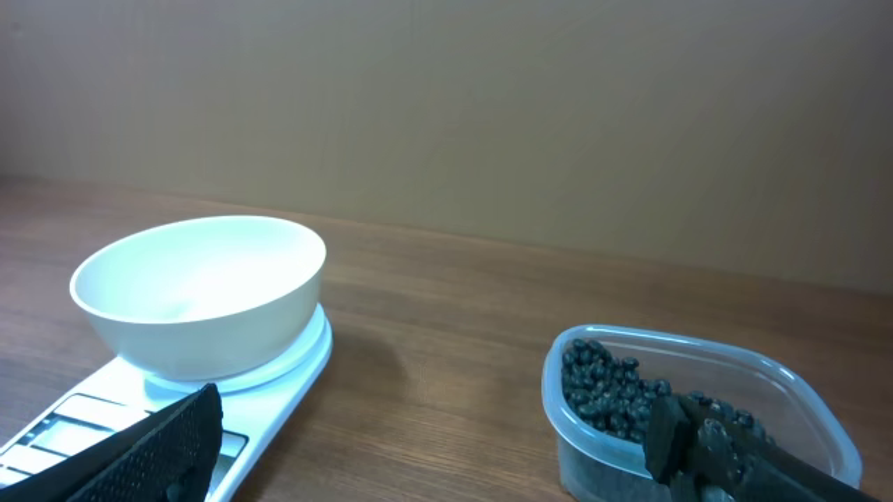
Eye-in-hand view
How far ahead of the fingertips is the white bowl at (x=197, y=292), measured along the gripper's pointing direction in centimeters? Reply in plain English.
Moving straight along its axis, the tool tip reaches the level of the white bowl after 26.8 centimeters.
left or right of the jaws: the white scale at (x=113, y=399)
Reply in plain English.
The white scale is positioned to the gripper's left.
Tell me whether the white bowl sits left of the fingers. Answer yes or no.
Yes.
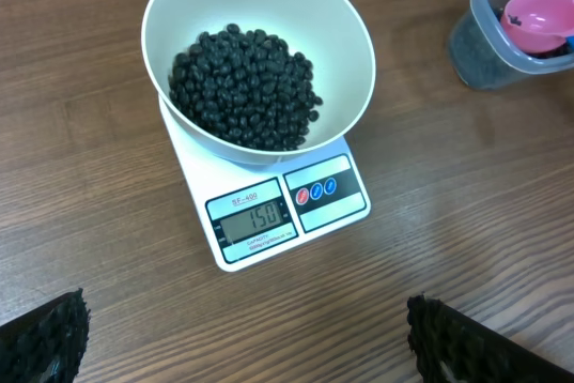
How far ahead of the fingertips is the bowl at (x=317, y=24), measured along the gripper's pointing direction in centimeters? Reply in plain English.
Moving straight along its axis, the tool tip reaches the level of the bowl at (x=317, y=24) after 25.7 centimeters.
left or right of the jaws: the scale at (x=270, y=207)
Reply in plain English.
The scale is positioned to the gripper's right.
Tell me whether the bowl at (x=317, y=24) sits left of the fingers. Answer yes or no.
No.
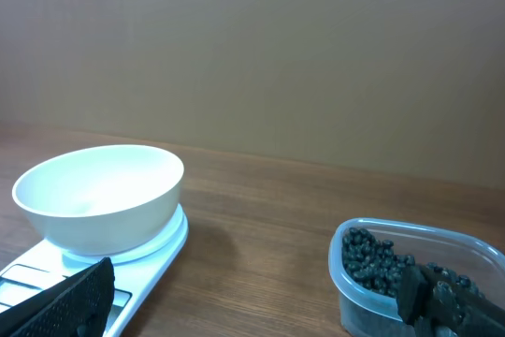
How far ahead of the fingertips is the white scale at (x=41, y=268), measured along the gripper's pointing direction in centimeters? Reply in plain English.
Moving straight along its axis, the tool tip reaches the level of the white scale after 16.4 centimeters.
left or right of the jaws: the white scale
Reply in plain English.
The white scale is positioned to the gripper's left.
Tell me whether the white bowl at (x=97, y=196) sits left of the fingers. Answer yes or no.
Yes.
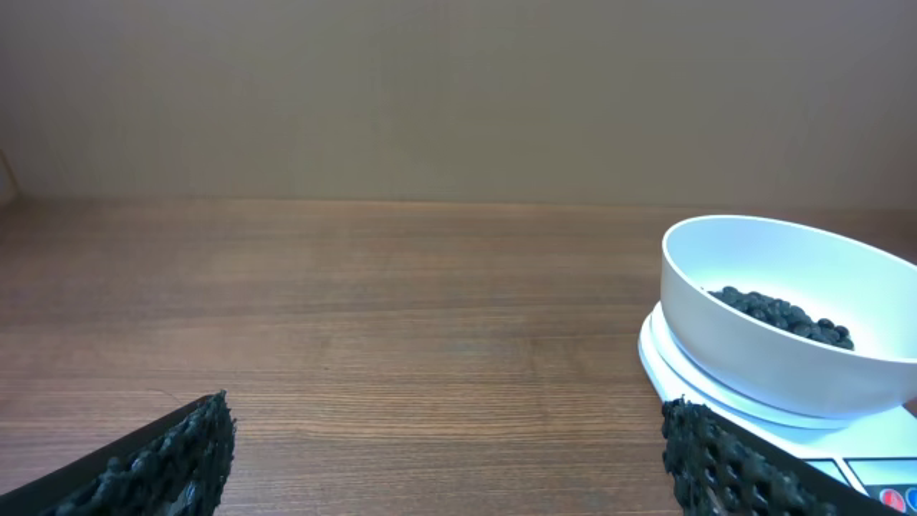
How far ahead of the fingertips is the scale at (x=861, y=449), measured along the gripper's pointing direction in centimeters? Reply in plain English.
Moving straight along its axis, the tool tip reaches the level of the scale after 12.2 centimeters.
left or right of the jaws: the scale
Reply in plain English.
The scale is positioned to the gripper's right.
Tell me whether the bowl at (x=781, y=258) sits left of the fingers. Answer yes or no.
No.
